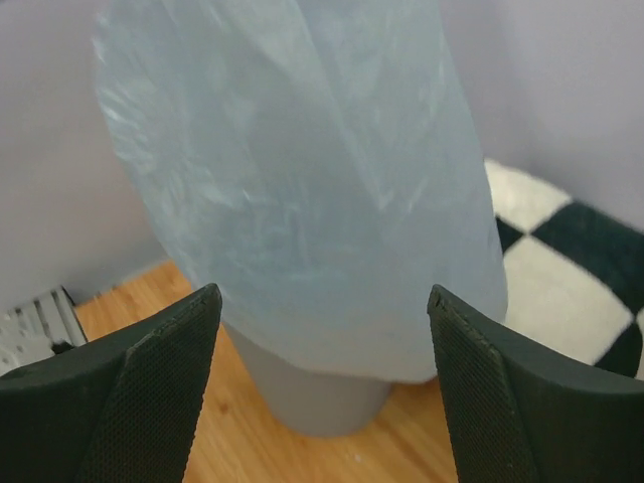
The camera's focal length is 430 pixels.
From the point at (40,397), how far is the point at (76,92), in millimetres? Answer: ~748mm.
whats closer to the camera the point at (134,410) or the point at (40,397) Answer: The point at (40,397).
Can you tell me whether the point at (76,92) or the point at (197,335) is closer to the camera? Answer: The point at (197,335).
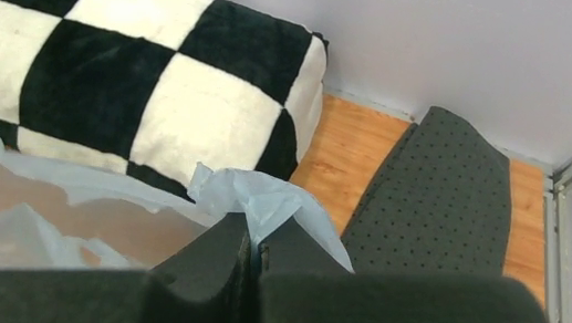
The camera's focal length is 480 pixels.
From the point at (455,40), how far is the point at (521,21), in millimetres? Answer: ~93mm.
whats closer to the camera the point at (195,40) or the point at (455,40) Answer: The point at (195,40).
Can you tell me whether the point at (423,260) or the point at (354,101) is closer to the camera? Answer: The point at (423,260).
